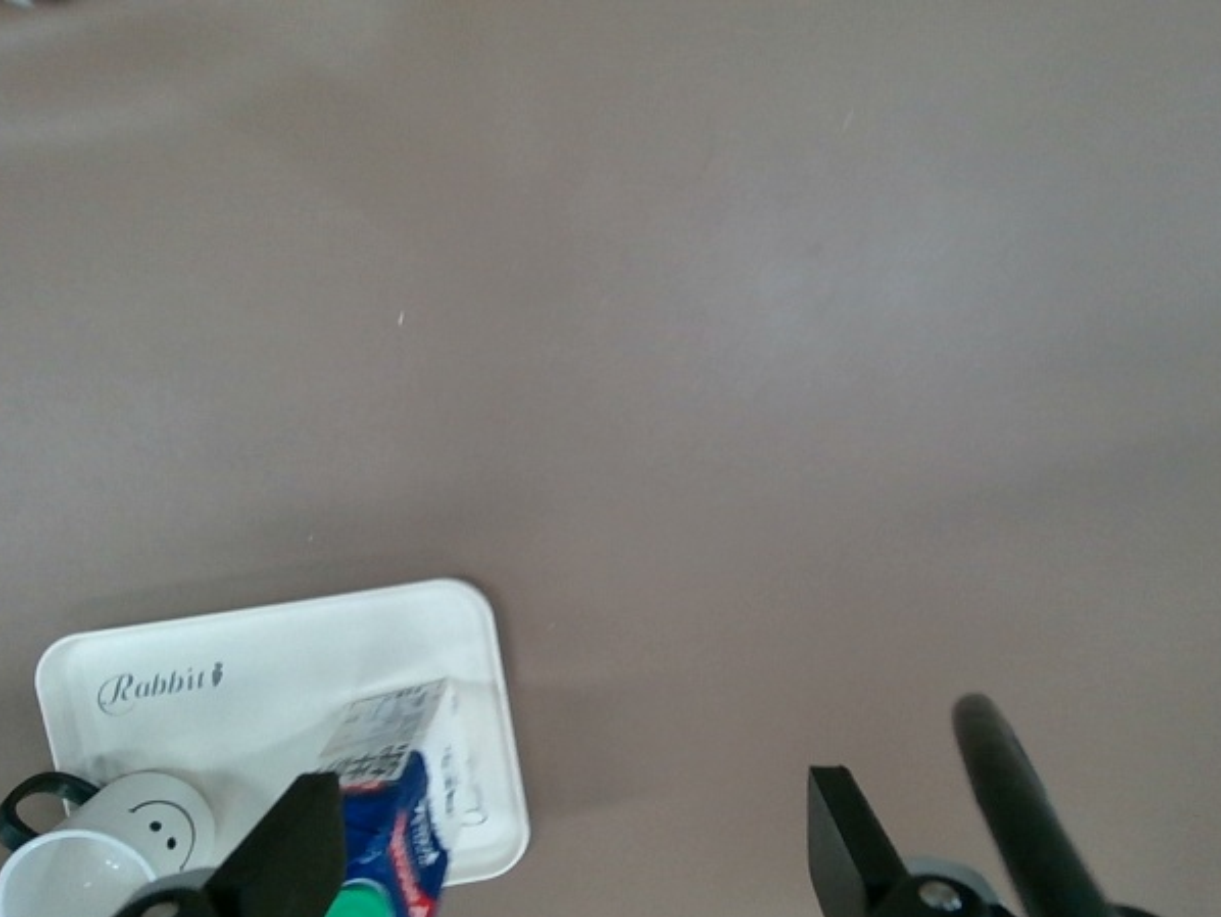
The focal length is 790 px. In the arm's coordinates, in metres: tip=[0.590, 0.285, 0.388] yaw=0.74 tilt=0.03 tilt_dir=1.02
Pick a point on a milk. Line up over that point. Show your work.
Milk: pixel (378, 869)
Going straight down, the gripper lands at: (587, 521)
Gap right in the image ≈ -0.099 m
Gap up in the image ≈ -0.137 m
Image right, in the arm's axes = (cos(yaw), sin(yaw)) = (cos(0.74), sin(0.74)) = (0.738, 0.674)
Image up, in the arm's axes = (-sin(yaw), cos(yaw)) = (-0.674, 0.738)
Move = gap right · image right + gap up · image up = -0.099 · (0.738, 0.674) + (-0.137) · (-0.674, 0.738) = (0.019, -0.168) m
Target = tip + move = (0.590, 0.285) + (0.019, -0.168) = (0.609, 0.117) m
Distance to move = √(0.019² + (-0.168)²) = 0.169 m
Lined up already (within 0.02 m)? 0.169 ≥ 0.02, so no
